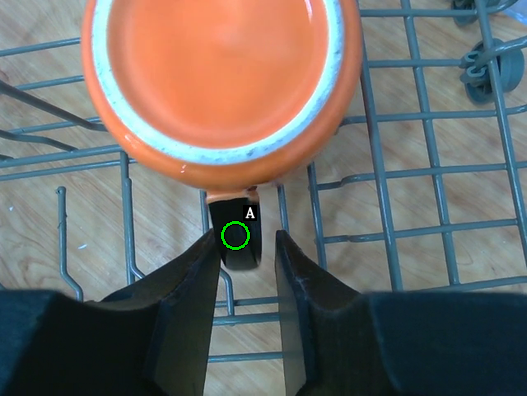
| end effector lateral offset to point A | 0.2 centimetres to the left. |
